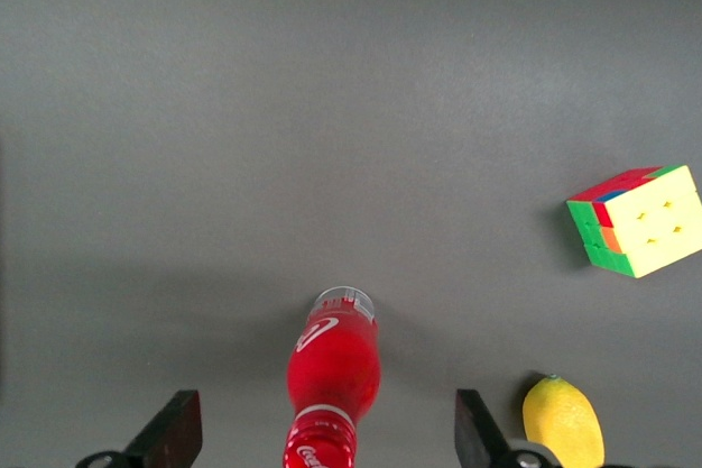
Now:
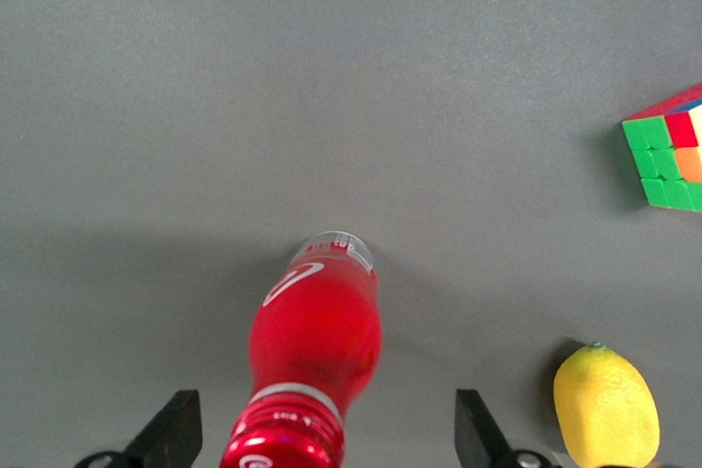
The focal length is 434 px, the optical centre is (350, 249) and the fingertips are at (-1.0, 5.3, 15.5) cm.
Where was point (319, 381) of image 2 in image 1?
[340, 403]
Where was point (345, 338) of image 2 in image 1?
[355, 373]
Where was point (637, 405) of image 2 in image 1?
[584, 425]
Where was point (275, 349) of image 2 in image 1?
[309, 382]
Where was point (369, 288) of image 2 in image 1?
[371, 336]
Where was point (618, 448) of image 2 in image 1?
[571, 460]
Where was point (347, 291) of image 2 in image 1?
[355, 339]
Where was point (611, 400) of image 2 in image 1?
[564, 421]
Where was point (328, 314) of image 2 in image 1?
[342, 358]
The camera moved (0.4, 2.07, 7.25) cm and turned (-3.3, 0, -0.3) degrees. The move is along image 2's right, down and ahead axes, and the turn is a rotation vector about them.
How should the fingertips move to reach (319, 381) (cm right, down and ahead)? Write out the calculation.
Same point in image 1: (340, 403)
Lens distortion: small
Corrected for the turn = (340, 403) rotated by (3.3, 0, 0.3) degrees = (339, 375)
Disparity in x = 339 - 319 = 20 px
Pixels from centre = 339 - 350 = -11 px
Depth = (focal length * move right - pixels from centre * move ahead) / disparity = (434 * 0.4 - (-11) * 7.25) / 20 = (173.6 - (-79.75)) / 20 = 253.35 / 20 = 12.7 cm
Right of the camera = (x - centre x) * depth / focal length = (319 - 350) * 12.7 / 434 = -0.9 cm
Down from the camera = (y - centre y) * depth / focal length = (381 - 249) * 12.7 / 434 = 3.9 cm
Offset = (right, down, depth) - fingertips = (-0.9, 3.9, 12.7) - (-1.0, 5.3, 15.5) = (0.1, -1.4, -2.8) cm
Between the fingers? maybe
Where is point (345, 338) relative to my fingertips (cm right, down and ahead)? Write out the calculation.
Same point in image 1: (355, 373)
Lens distortion: small
Corrected for the turn = (355, 373) rotated by (3.3, 0, 0.3) degrees = (354, 346)
Disparity in x = 354 - 345 = 9 px, too small to triangulate
Depth by eye: about 14.7 cm
Right of the camera = (x - centre x) * depth / focal length = (345 - 350) * 14.7 / 434 = -0.2 cm
Down from the camera = (y - centre y) * depth / focal length = (338 - 249) * 14.7 / 434 = 3.0 cm
Offset = (right, down, depth) - fingertips = (-0.2, 3.0, 14.7) - (-1.0, 5.3, 15.5) = (0.8, -2.3, -0.8) cm
Between the fingers? no
